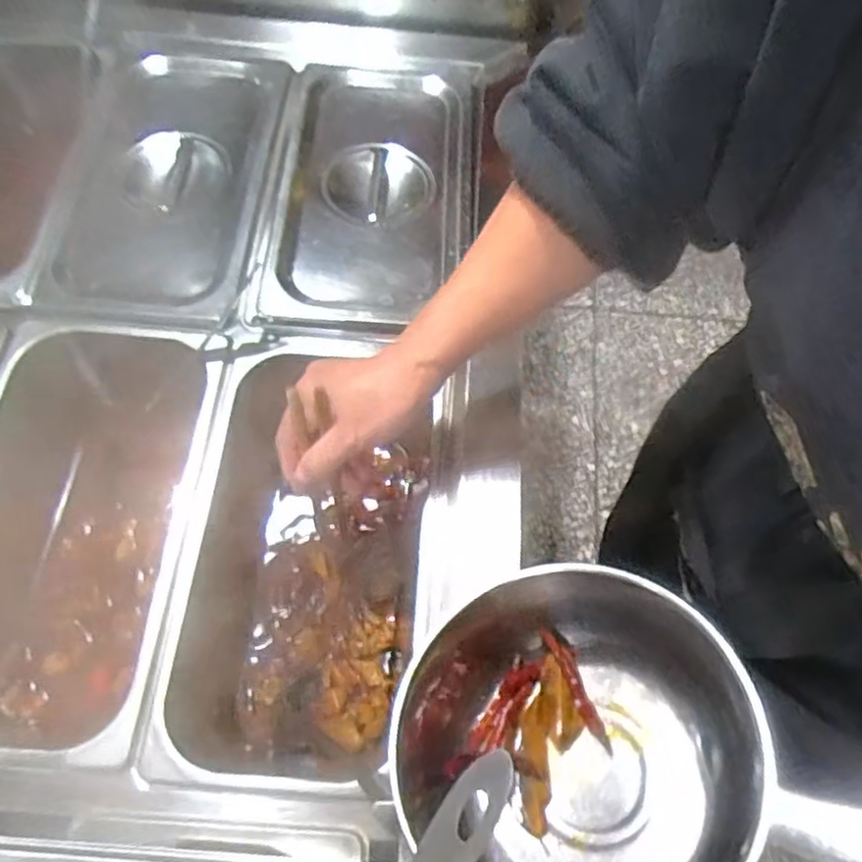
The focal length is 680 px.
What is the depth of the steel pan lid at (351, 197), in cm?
62.3
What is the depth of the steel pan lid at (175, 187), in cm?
62.1
